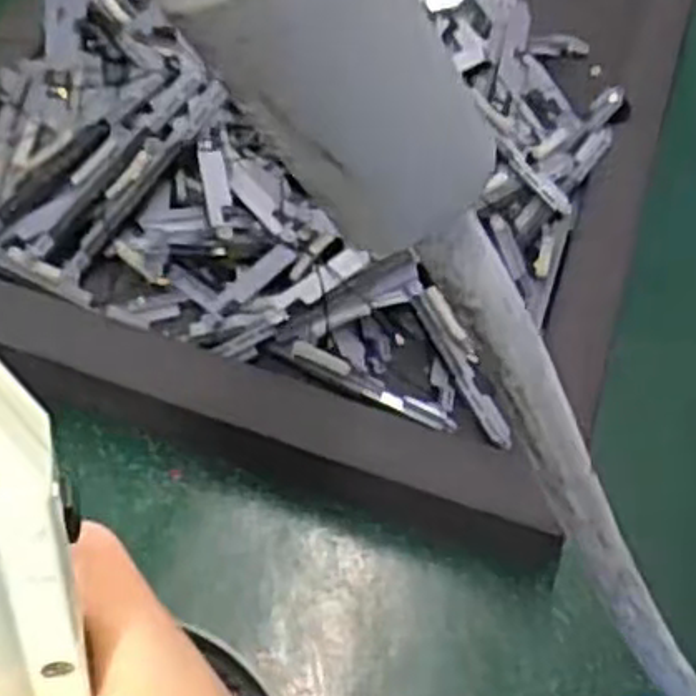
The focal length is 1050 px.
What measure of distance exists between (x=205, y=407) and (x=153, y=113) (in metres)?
0.114

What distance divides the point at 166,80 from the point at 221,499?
0.517 feet

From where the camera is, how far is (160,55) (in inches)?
16.40

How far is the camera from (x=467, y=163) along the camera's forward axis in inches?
4.37

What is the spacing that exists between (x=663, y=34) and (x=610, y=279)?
15.3cm

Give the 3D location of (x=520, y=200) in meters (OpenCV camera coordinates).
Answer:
(0.067, -0.057, 0.416)

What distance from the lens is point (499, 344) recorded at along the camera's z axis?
133 millimetres

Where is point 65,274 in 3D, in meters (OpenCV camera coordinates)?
(-0.101, -0.025, 0.384)

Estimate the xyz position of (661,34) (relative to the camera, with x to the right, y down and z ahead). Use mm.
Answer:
(143, -141, 493)

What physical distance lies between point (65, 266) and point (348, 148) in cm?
29.8

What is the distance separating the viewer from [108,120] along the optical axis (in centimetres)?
39.6

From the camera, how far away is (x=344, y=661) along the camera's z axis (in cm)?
31.8

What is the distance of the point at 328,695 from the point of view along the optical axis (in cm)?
30.9

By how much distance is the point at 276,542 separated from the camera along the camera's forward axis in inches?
13.70

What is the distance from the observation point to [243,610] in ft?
1.074

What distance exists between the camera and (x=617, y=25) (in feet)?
1.635
